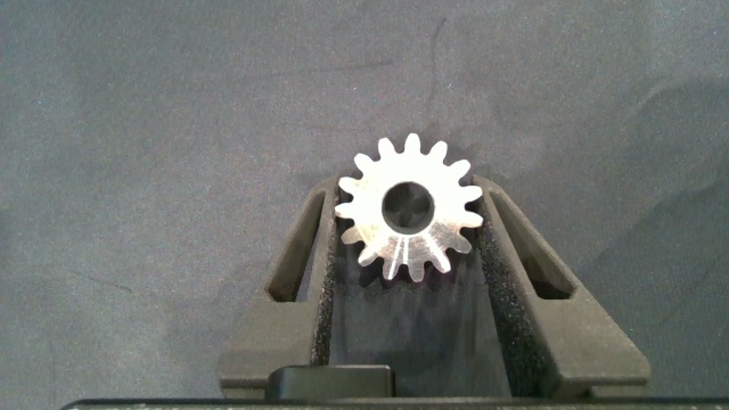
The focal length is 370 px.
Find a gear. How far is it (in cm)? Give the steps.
Location: (408, 234)
Edges: (355, 221), (481, 190)
Apparent size = sqrt((481 - 355)**2 + (221 - 190)**2) = 130 px
Physical size ~ 3.7 cm
Depth = focal length * physical size / apparent size = 370 * 3.7 / 130 = 10.5 cm
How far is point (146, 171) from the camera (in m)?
0.140
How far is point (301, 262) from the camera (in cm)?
9.0
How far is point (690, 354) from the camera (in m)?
0.126
